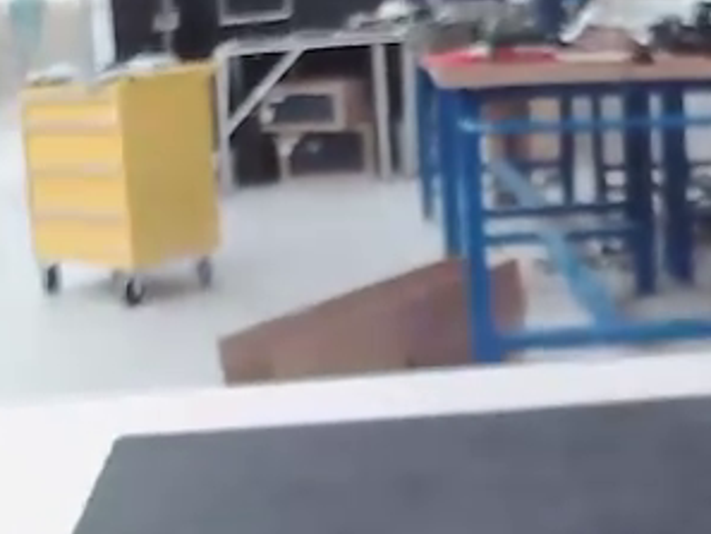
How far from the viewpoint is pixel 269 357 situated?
2.919 metres

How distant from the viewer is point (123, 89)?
4.577 m

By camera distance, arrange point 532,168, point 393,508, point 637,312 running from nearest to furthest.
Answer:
point 393,508
point 637,312
point 532,168

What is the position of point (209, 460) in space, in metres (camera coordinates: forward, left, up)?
(0.933, 0.105, -0.137)

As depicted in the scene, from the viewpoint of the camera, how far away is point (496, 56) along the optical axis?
3.092m

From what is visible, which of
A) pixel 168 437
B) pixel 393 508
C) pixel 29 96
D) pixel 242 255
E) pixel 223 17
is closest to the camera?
pixel 393 508

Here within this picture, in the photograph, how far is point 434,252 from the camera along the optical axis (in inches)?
207.30

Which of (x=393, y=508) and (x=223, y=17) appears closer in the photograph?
(x=393, y=508)

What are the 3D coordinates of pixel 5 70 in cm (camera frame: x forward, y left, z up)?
(951.7, 266.7, 151.4)

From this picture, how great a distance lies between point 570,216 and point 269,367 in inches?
91.01

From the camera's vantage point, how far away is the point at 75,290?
509.0cm

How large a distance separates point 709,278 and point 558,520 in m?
3.776

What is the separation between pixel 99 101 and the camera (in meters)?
4.616

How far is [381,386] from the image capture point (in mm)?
1094

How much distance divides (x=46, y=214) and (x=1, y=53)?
4.958 metres

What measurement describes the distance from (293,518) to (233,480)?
0.297ft

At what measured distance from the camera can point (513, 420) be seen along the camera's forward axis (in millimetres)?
974

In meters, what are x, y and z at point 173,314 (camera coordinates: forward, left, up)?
(4.551, 0.634, -0.160)

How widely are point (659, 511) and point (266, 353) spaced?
216.5 centimetres

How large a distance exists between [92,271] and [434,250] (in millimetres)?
1414

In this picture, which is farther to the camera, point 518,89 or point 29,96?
point 29,96

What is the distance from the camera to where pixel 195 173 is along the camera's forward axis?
489.2cm

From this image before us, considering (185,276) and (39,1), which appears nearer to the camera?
(185,276)
